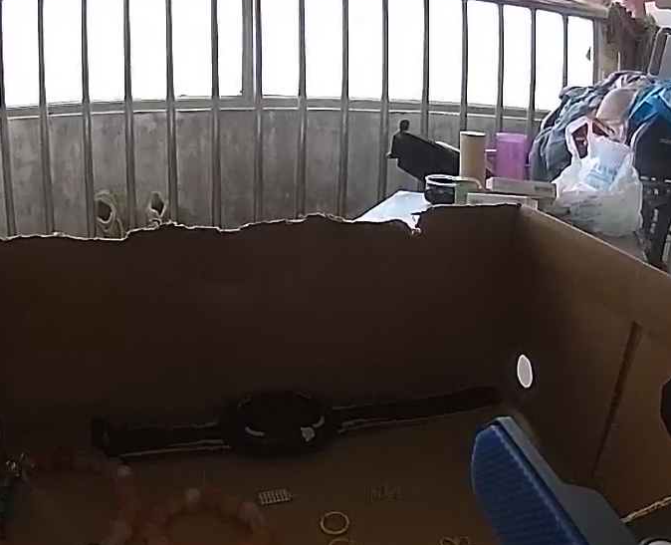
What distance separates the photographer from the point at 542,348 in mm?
328

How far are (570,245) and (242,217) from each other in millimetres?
1885

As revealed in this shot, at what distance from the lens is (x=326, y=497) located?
10.79 inches

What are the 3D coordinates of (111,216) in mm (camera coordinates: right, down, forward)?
(-767, -195, 2014)

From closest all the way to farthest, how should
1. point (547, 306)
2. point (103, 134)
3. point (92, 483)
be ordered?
point (92, 483), point (547, 306), point (103, 134)

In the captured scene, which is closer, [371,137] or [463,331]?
[463,331]

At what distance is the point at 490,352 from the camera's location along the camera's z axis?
1.189ft

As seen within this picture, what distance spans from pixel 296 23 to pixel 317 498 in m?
1.93

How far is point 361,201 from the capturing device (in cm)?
219.5

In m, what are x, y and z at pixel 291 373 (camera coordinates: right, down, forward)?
(-0.023, 0.054, 0.327)

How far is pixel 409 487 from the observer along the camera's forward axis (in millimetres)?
286

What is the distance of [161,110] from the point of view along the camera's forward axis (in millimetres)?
1949

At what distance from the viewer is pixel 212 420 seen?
1.046 feet

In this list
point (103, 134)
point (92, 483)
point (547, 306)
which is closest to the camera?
point (92, 483)

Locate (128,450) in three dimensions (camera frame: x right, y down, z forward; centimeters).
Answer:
(-10.1, 9.0, 28.5)

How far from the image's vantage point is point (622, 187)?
1.12m

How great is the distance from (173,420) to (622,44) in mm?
2436

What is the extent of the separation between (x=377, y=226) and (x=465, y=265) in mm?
59

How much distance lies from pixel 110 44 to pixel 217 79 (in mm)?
383

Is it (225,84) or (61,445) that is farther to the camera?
(225,84)

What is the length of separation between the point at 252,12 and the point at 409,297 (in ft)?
6.01

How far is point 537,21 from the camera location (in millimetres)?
2112

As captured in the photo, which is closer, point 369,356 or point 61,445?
point 61,445
